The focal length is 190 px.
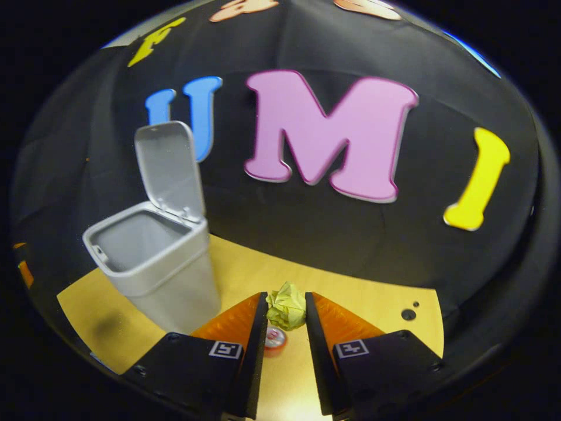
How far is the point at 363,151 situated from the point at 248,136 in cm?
27.1

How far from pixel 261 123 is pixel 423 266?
66.6cm

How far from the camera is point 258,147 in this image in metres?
0.431

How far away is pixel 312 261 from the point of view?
58.9 centimetres

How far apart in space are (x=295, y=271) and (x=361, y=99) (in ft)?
1.887

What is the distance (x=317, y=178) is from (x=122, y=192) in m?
0.784

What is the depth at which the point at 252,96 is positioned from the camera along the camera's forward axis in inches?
14.24

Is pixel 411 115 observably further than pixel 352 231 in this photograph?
No

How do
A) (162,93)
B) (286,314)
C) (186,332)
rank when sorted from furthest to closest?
(162,93) > (186,332) > (286,314)

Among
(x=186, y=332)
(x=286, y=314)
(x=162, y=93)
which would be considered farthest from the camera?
(x=162, y=93)

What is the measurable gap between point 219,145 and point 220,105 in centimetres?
12.9

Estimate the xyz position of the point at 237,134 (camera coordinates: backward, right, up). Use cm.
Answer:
(-42.9, -10.8, 21.8)

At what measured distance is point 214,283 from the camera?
358mm

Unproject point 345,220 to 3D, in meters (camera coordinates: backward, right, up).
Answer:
(-0.463, 0.167, -0.028)

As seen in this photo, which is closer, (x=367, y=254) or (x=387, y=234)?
(x=387, y=234)

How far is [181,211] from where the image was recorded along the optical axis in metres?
0.344

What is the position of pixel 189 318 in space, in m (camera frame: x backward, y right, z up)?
(-0.282, -0.183, -0.246)

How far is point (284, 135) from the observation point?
1.292 ft

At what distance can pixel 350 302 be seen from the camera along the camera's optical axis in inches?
17.89

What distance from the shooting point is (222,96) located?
1.239ft

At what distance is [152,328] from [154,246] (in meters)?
0.258

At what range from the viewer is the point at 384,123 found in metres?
0.306

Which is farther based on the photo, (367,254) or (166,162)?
(367,254)
